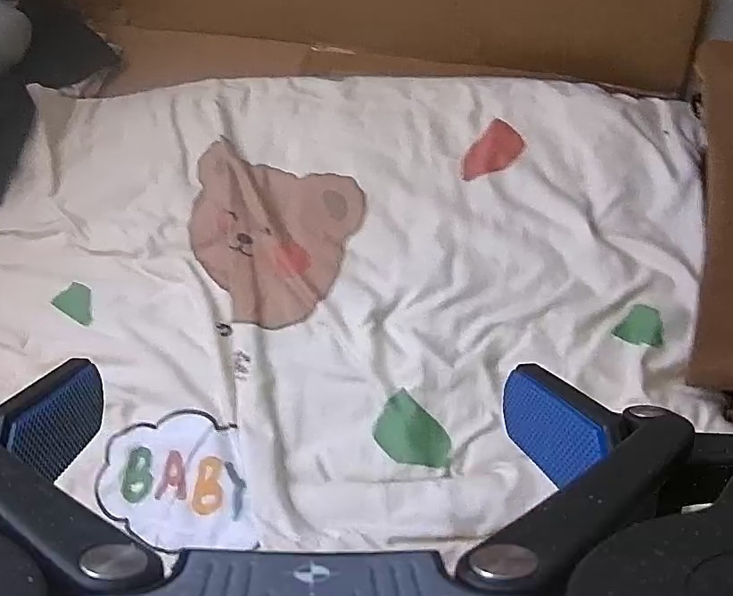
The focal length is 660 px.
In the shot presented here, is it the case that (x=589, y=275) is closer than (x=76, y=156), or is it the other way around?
(x=589, y=275)

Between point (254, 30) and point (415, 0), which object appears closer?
point (415, 0)

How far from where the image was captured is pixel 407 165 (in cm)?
66.7

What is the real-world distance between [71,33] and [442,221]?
594mm

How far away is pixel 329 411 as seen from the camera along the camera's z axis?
0.56 m

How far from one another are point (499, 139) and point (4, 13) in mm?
654

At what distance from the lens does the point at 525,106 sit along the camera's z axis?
26.55 inches

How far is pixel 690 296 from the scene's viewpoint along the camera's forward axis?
0.55 m

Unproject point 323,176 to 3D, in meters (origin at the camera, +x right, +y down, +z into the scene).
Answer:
(-0.043, -0.123, 0.674)

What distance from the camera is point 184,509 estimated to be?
53.0cm

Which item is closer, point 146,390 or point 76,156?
point 146,390

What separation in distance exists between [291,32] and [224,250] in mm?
324

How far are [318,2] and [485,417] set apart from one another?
19.92 inches

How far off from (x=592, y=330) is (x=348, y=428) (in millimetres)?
222

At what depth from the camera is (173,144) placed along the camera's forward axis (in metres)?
0.72

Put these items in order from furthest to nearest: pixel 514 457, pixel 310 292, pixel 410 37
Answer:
pixel 410 37
pixel 310 292
pixel 514 457

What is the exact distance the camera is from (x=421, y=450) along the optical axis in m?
0.53

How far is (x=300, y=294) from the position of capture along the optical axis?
2.014 feet

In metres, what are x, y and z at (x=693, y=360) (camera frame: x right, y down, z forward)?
(0.257, 0.054, 0.485)

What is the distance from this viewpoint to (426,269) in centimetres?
60.8

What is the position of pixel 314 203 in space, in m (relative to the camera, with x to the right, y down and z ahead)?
(-0.051, -0.092, 0.658)

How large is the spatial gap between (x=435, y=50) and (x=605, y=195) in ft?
0.87

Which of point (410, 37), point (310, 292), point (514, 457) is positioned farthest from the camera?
point (410, 37)
